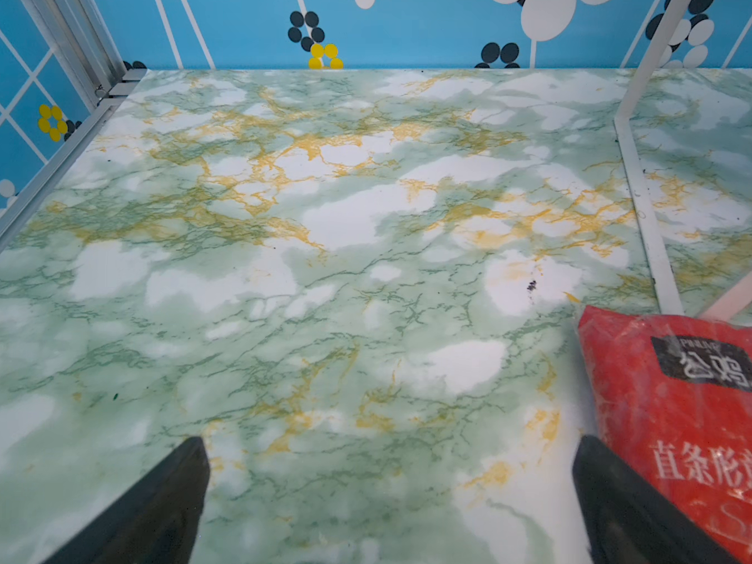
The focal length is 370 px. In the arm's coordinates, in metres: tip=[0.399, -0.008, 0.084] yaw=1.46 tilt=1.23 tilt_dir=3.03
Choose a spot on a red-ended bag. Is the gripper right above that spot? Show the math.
Red-ended bag: at (705, 419)
Where the gripper would land: (385, 517)
Error right in the image ≈ 0.118 m
Error up in the image ≈ 0.021 m
Image right, in the arm's axes = (cos(yaw), sin(yaw)) = (cos(1.46), sin(1.46)) = (0.111, 0.994)
Image up, in the arm's axes = (-sin(yaw), cos(yaw)) = (-0.994, 0.111)
Move = error right · image right + error up · image up = 0.118 · (0.111, 0.994) + 0.021 · (-0.994, 0.111) = (-0.008, 0.120) m
Target = tip + move = (0.399, -0.008) + (-0.008, 0.120) = (0.391, 0.112) m
Length of the move = √((-0.008)² + 0.120²) = 0.120 m
Lined up (within 0.02 m)? 0.120 ≥ 0.02, so no
